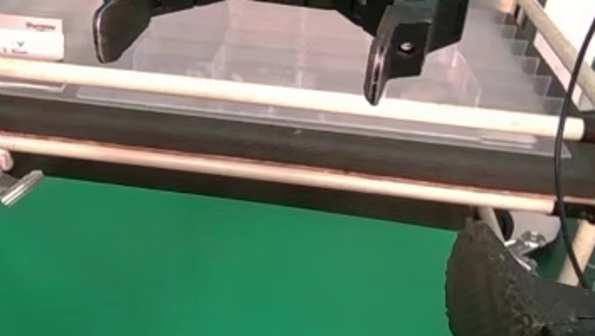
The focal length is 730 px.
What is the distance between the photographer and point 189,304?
0.680m

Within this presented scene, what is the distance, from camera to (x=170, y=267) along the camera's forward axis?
28.42 inches

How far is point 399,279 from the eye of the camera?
0.764 m

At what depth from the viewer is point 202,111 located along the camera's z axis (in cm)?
102.7

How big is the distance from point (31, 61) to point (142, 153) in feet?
0.668

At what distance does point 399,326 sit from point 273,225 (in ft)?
0.597

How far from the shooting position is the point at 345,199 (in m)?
1.037

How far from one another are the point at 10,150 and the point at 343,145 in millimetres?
480

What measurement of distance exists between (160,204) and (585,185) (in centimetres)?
55.4

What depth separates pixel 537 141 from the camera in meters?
1.042

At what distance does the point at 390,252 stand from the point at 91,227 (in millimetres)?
319

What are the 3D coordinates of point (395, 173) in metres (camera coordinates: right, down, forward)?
(0.127, 0.009, 1.021)

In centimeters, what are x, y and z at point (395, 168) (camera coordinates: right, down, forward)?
(12.7, 0.3, 102.2)

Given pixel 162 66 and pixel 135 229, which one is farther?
pixel 162 66

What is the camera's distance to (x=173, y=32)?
1.227 metres

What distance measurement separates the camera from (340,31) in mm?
1345

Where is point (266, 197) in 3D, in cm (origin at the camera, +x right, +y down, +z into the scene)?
(-4.7, 4.2, 102.8)

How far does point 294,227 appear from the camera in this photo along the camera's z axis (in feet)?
2.665

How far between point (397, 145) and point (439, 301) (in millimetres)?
324
